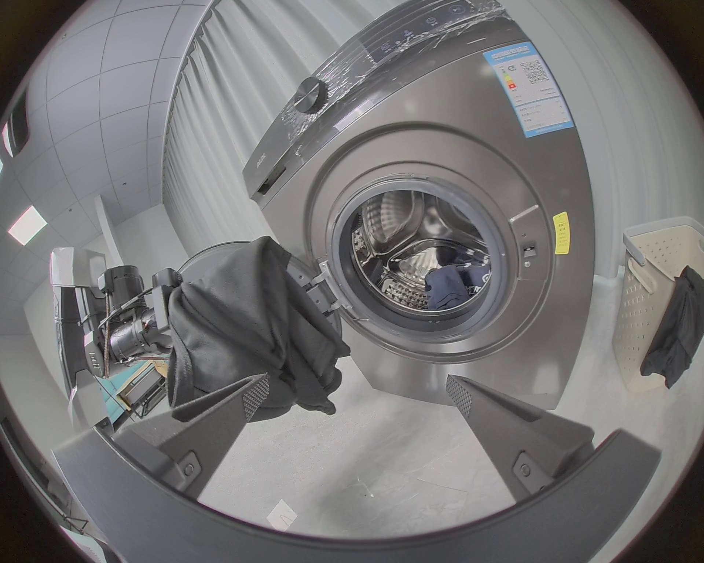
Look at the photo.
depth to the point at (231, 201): 52 in
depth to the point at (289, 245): 18 in
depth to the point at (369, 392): 26 in
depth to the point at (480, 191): 8 in
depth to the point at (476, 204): 8 in
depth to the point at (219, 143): 42 in
